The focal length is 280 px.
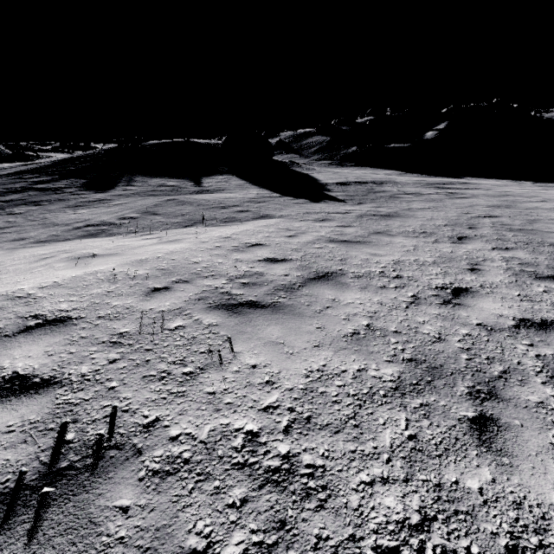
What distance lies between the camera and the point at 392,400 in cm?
250

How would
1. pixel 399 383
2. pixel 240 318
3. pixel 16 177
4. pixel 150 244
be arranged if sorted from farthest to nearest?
pixel 16 177, pixel 150 244, pixel 240 318, pixel 399 383

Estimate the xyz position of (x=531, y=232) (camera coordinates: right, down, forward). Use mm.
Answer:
(7535, -1318, 8188)

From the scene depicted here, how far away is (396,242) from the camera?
732 centimetres

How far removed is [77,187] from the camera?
17.6 m

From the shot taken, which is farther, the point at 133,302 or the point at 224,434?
the point at 133,302

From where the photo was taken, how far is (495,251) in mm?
6727

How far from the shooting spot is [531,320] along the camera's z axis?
379cm

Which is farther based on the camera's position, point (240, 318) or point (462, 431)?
point (240, 318)

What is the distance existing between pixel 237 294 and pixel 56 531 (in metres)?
3.00

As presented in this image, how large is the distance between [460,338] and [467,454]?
166cm

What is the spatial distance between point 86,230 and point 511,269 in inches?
473

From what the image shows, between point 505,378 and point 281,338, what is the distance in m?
2.33

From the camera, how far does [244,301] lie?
4.04 meters

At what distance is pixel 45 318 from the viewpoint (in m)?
3.35

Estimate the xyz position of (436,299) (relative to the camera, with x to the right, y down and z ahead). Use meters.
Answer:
(2.49, 0.34, 4.31)

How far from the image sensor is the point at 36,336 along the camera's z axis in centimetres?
304

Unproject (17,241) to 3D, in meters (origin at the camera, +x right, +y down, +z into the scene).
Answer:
(-8.44, -1.17, 9.02)

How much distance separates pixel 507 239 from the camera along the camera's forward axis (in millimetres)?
7648

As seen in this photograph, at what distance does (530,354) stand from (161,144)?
30.8 meters

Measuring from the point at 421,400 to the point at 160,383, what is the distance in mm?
2384

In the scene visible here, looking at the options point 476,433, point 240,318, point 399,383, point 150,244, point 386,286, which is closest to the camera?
point 476,433
